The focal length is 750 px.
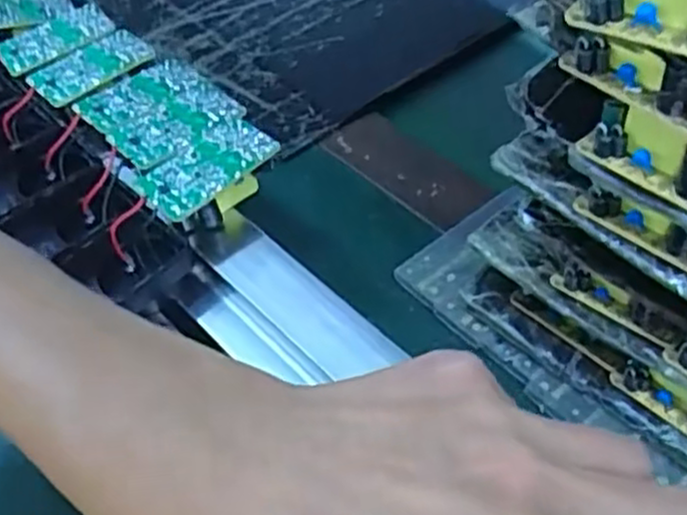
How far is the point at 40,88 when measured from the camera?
427 mm

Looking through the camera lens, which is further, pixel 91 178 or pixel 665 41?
pixel 91 178

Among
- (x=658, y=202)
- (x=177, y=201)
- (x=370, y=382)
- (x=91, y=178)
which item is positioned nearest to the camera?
(x=370, y=382)

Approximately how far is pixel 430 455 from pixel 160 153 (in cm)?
24.6

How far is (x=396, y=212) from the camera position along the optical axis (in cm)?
45.3

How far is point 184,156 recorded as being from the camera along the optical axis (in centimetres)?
37.3

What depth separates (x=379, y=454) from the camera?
0.188 meters

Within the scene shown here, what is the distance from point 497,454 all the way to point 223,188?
0.695 feet

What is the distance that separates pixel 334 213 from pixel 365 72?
0.131 meters

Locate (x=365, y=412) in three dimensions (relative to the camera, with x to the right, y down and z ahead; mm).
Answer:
(6, 41, 199)

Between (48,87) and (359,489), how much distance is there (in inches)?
13.02

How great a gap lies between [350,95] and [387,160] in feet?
0.223

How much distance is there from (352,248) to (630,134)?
20.4cm

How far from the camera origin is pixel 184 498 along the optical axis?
7.09 inches

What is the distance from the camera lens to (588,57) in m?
0.255

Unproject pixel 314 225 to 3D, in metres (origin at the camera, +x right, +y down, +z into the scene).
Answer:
(-0.017, -0.019, 0.453)

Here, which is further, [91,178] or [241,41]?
[241,41]

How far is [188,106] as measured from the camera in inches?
15.90

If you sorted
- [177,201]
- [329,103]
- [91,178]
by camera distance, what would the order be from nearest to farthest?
[177,201]
[91,178]
[329,103]

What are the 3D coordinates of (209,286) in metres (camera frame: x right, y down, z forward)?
(-0.064, 0.014, 0.367)

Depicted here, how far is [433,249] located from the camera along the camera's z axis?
0.422 metres

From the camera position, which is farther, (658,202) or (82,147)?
(82,147)

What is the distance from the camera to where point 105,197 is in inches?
15.53
